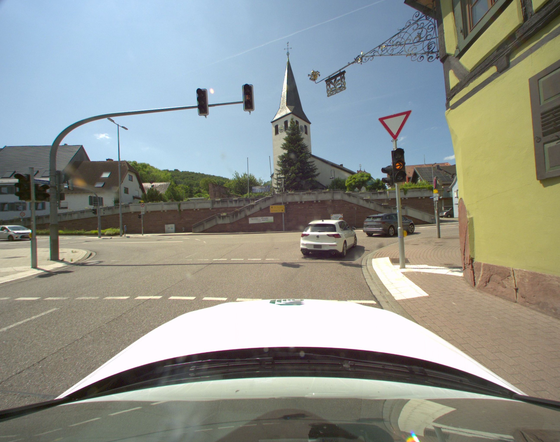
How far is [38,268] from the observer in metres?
7.36

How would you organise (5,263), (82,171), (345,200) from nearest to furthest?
(5,263)
(345,200)
(82,171)

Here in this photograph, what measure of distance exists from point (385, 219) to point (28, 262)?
59.0 feet

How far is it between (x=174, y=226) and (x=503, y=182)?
3565 centimetres

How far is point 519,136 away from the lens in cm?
302

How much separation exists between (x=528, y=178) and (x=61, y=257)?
14.9m

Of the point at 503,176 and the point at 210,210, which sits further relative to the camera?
the point at 210,210

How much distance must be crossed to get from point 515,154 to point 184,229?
3476 cm

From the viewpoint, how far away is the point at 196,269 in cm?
656

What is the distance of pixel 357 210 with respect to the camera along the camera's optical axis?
29.4 meters

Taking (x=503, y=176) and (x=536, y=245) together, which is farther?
(x=503, y=176)

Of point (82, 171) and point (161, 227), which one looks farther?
point (82, 171)

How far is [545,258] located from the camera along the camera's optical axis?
9.16 ft

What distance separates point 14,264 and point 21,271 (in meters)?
1.66

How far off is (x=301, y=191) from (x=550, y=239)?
31.8 metres

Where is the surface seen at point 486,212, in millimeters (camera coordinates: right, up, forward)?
(3472, 133, 3600)

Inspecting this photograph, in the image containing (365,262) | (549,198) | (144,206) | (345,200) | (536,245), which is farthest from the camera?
(144,206)

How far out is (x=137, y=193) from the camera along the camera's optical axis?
43562mm

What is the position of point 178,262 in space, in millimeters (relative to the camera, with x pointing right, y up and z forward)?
(-3917, -1565, 7781)

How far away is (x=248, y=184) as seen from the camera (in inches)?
1920

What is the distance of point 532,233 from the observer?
9.62 ft

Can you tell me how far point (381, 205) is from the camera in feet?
95.7

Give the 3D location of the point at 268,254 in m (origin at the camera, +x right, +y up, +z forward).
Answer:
(-0.68, -1.46, 8.84)
